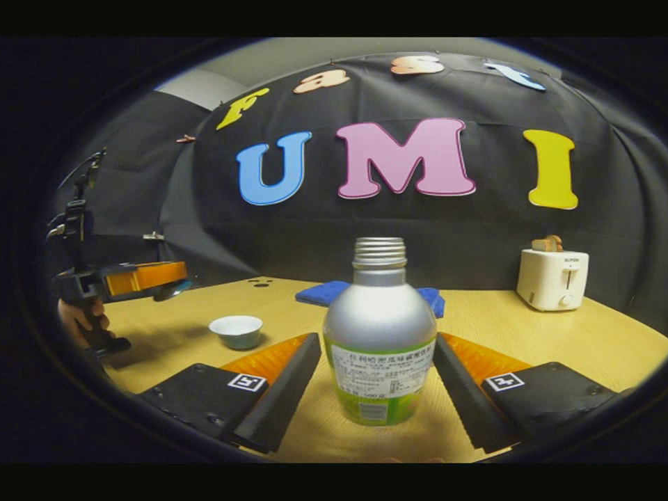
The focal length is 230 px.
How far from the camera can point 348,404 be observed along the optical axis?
12.4 centimetres

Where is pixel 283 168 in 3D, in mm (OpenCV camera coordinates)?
(-171, -295, 651)

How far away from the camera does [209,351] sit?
0.934ft

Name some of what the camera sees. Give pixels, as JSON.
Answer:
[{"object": "wooden table", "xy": [554, 342]}, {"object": "teacup", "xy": [236, 331]}]

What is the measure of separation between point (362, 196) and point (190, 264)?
26.19 inches

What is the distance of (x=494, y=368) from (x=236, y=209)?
0.874 meters

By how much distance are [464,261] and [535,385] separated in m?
0.547

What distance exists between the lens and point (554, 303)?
26.2cm

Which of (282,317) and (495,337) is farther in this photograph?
(282,317)

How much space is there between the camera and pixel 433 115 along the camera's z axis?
452mm

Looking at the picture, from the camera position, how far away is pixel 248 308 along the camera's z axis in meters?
0.512

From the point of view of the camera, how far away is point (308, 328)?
0.396 meters

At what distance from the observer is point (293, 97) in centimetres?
58.4

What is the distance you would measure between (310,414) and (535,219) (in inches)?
25.97

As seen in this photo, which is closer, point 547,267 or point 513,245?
point 547,267

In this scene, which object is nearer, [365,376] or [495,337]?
[365,376]

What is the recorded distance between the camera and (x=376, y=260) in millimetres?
113

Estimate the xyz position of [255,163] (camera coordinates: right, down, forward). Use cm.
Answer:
(-29.1, -34.1, 69.1)
